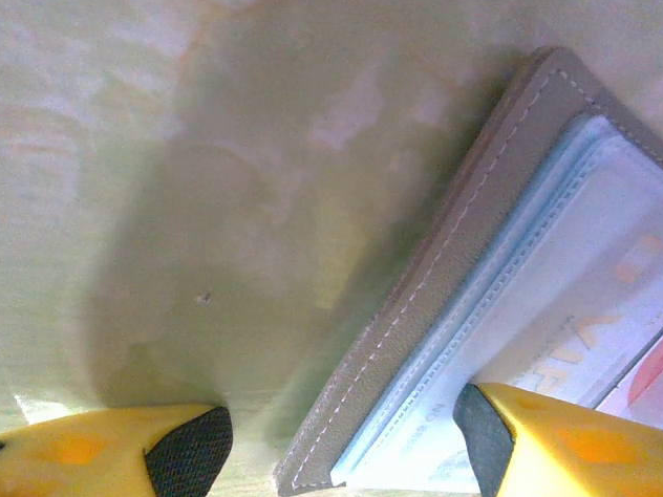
What distance is point (164,263) from the camera at? Report lengths in metres. Number only.
0.057
Could you estimate how far the worktop near (207,154) is from the camera? Report lengths in metres. Number only.
0.052
Give me the depth of the holder near (457,233). Report lengths in metres. Number only.
0.069
Tell me the distance from the camera to point (346,91). Report lengths in metres. Number only.
0.053
how far past point (517,113) is point (363,428), depth-wise
Report lengths in metres. Number only.
0.023
